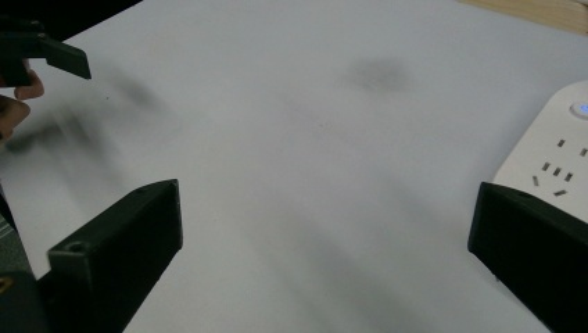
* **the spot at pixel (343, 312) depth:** 192 mm
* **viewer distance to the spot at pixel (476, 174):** 229 mm
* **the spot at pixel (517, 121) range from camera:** 249 mm
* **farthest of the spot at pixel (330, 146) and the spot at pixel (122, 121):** the spot at pixel (122, 121)
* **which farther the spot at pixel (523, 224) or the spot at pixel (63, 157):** the spot at pixel (63, 157)
